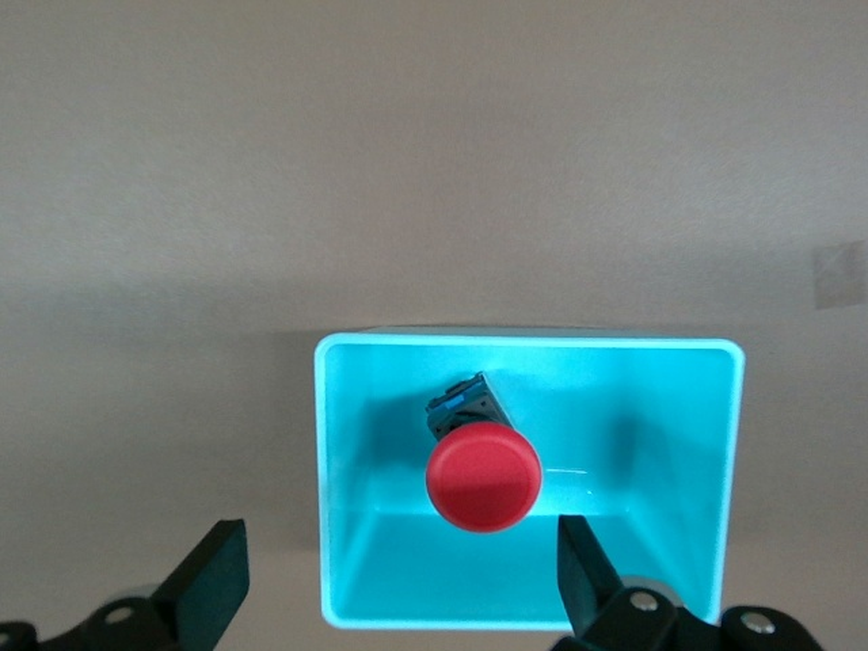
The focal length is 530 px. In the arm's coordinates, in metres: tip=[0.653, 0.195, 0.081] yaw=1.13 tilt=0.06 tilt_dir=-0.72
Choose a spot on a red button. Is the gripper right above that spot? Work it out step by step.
Red button: at (484, 475)
Spot straight below the gripper: (420, 434)
Gap right in the image ≈ 0.025 m
Gap up in the image ≈ 0.014 m, ignoring height (the point only appears below the landing spot because of the viewpoint)
Image right, in the arm's axes = (cos(yaw), sin(yaw)) = (cos(1.13), sin(1.13)) = (0.427, 0.904)
Image up, in the arm's axes = (-sin(yaw), cos(yaw)) = (-0.904, 0.427)
Move = gap right × image right + gap up × image up = 0.025 × (0.427, 0.904) + 0.014 × (-0.904, 0.427) = (-0.002, 0.029) m
Target = tip + move = (0.653, 0.195) + (-0.002, 0.029) = (0.651, 0.224) m
Distance to move = √((-0.002)² + 0.029²) = 0.029 m
Lined up (within 0.02 m)? 0.029 ≥ 0.02, so no
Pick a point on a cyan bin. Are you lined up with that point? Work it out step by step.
Cyan bin: at (529, 356)
Spot straight below the gripper: (420, 434)
Gap right in the image ≈ 0.052 m
Gap up in the image ≈ 0.037 m
Image right, in the arm's axes = (cos(yaw), sin(yaw)) = (cos(1.13), sin(1.13)) = (0.427, 0.904)
Image up, in the arm's axes = (-sin(yaw), cos(yaw)) = (-0.904, 0.427)
Move = gap right × image right + gap up × image up = 0.052 × (0.427, 0.904) + 0.037 × (-0.904, 0.427) = (-0.011, 0.063) m
Target = tip + move = (0.653, 0.195) + (-0.011, 0.063) = (0.642, 0.258) m
Distance to move = √((-0.011)² + 0.063²) = 0.064 m
Lined up (within 0.02 m)? 0.064 ≥ 0.02, so no
